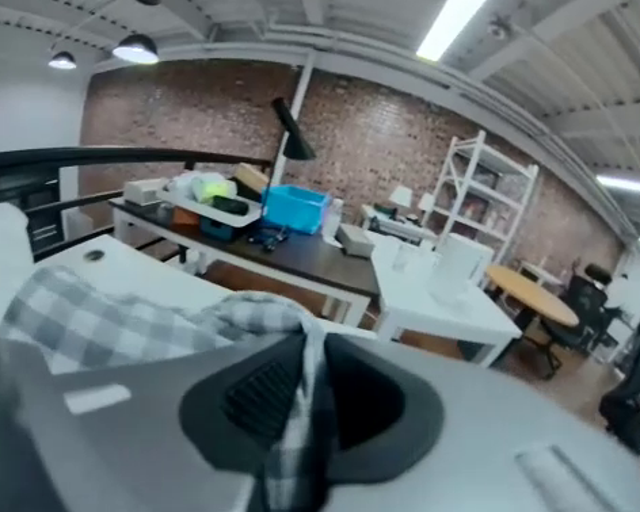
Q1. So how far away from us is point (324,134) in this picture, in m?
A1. roughly 2.41 metres

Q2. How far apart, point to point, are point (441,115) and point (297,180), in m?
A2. roughly 2.15 metres

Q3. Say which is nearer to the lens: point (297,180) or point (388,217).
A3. point (388,217)

